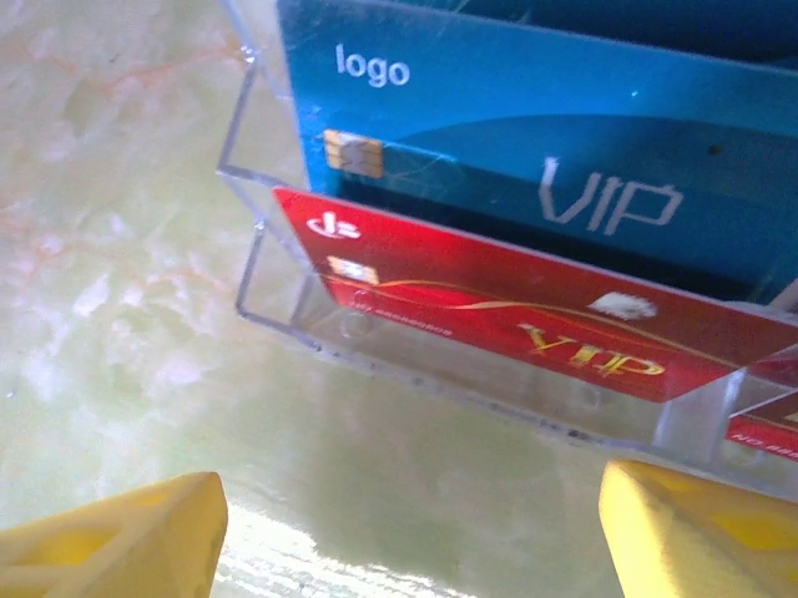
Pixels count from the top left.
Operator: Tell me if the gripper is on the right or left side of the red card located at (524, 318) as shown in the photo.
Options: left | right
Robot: left
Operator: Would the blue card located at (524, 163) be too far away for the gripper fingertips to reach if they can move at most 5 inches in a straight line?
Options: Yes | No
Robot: No
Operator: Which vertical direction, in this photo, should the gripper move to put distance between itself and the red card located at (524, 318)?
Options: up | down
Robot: down
